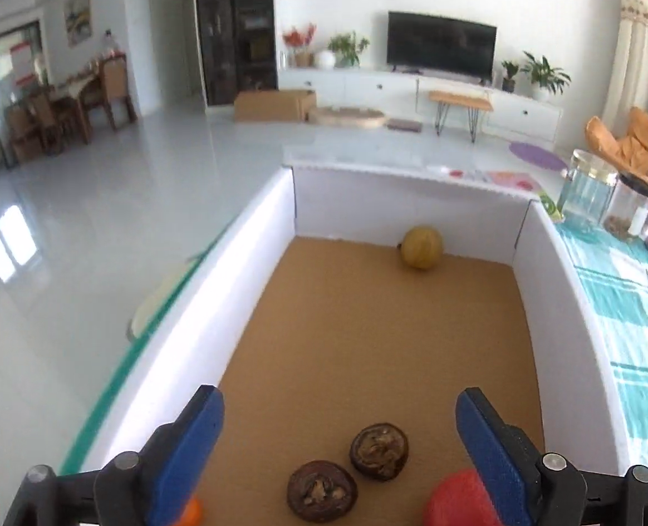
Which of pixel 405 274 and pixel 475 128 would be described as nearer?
pixel 405 274

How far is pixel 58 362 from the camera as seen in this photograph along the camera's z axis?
956mm

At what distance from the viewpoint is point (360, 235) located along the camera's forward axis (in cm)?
41.9

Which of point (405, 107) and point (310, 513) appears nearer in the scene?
point (310, 513)

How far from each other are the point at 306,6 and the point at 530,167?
2.181m

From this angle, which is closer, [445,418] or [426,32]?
[445,418]

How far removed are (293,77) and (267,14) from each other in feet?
2.149

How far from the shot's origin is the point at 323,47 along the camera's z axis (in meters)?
2.512

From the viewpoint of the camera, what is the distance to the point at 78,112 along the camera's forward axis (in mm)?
2724

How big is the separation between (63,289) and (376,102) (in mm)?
2496

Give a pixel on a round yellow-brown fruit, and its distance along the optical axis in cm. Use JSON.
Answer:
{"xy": [422, 247], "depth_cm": 35.7}

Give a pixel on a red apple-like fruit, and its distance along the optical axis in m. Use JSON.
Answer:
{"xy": [464, 514], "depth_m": 0.129}

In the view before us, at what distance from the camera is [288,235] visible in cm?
41.6

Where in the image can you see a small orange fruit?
(189, 516)

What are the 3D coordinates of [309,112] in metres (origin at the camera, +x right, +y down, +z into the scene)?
(-0.123, -1.198, 2.542)

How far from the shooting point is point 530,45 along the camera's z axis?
1.955 metres

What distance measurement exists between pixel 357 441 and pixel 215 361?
0.135 metres

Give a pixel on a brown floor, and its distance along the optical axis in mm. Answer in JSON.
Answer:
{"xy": [472, 328], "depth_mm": 311}

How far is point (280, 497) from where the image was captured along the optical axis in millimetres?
196

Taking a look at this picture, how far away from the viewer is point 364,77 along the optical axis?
2461 mm

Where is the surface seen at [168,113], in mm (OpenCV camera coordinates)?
(-1728, -1702, 3321)
